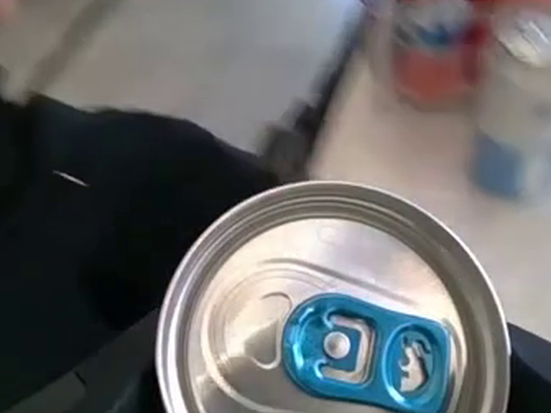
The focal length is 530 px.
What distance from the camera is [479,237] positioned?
38.0 centimetres

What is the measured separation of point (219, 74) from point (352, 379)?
1935 mm

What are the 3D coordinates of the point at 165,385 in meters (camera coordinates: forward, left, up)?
(0.074, 0.016, -0.025)

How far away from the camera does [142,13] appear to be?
2.305 metres

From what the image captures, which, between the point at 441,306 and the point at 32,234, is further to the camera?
the point at 32,234

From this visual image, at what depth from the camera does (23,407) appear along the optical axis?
6.3 centimetres

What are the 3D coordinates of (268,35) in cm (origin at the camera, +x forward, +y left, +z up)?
(202.8, 2.6, 63.6)

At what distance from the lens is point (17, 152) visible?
22.17 inches

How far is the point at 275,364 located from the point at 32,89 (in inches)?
90.74

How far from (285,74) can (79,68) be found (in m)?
0.872

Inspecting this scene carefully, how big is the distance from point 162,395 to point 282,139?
34.0cm

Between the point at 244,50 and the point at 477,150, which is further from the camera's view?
the point at 244,50

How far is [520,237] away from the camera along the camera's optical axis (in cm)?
37.4

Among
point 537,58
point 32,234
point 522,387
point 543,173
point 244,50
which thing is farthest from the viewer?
point 244,50

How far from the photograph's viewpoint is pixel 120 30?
89.08 inches

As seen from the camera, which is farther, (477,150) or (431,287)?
(477,150)

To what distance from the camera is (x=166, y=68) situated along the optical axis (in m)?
2.021

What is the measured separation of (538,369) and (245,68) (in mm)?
1927

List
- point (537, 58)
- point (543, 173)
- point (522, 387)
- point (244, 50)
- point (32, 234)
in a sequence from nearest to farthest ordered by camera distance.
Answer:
point (522, 387) < point (537, 58) < point (543, 173) < point (32, 234) < point (244, 50)

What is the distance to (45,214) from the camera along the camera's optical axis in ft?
1.752

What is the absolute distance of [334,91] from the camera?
50.6 cm

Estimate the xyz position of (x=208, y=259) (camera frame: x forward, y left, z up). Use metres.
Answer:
(0.082, 0.010, -0.008)

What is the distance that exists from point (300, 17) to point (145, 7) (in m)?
0.726
